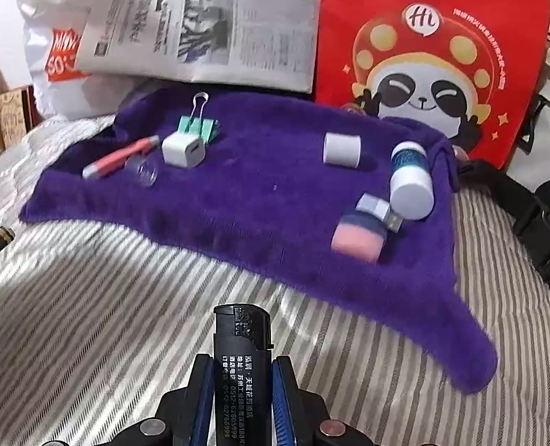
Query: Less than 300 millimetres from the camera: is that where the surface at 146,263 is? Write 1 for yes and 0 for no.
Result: 1
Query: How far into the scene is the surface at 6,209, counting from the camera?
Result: 268 millimetres.
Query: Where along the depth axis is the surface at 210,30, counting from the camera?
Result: 327 millimetres.
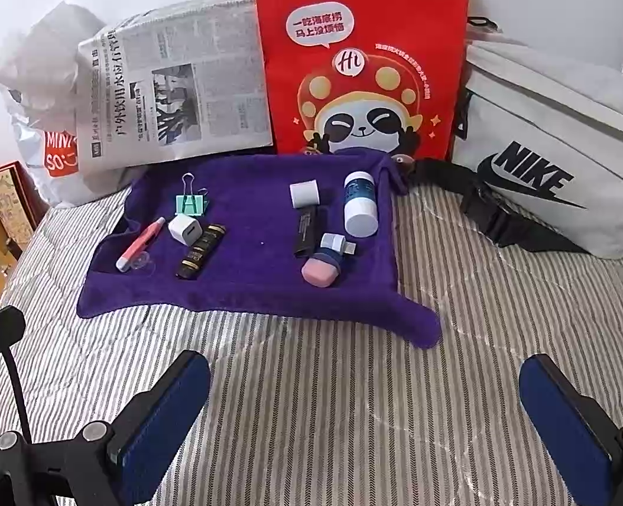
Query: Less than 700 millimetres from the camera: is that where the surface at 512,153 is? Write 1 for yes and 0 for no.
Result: 1
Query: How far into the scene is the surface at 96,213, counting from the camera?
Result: 499 millimetres.
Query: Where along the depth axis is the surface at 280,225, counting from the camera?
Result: 420 millimetres.
